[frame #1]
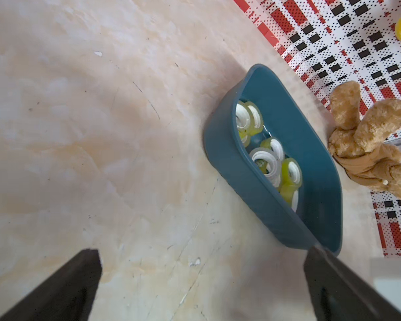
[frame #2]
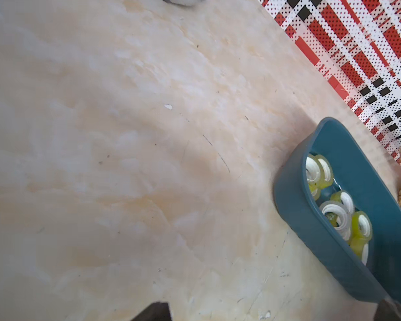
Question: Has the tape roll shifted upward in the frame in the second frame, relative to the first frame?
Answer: No.

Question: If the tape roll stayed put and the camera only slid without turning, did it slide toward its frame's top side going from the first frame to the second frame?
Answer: Yes.

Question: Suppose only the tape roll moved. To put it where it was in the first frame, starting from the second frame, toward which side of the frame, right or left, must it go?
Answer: Left.

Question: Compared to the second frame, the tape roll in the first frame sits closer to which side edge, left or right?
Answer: Left.

